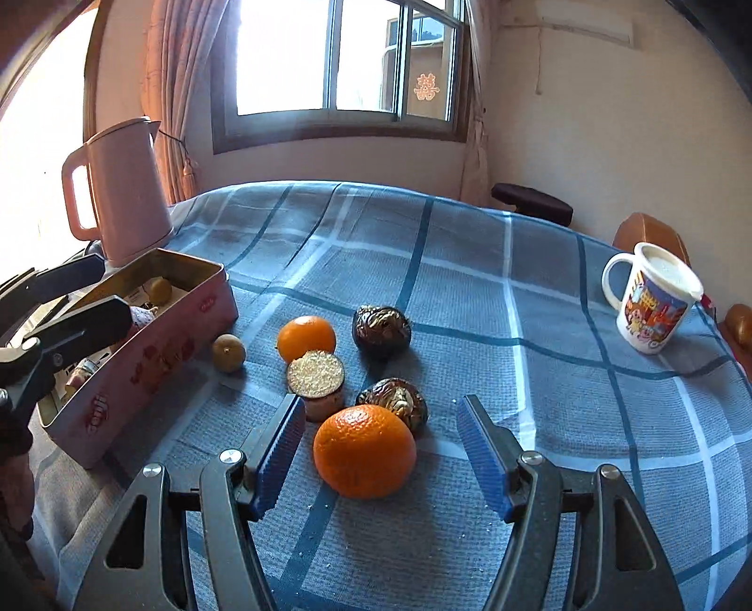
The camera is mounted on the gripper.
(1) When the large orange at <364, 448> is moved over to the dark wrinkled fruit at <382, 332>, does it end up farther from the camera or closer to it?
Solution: farther
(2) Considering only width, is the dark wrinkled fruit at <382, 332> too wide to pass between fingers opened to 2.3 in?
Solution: no
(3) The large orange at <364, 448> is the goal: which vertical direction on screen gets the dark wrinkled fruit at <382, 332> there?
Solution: down
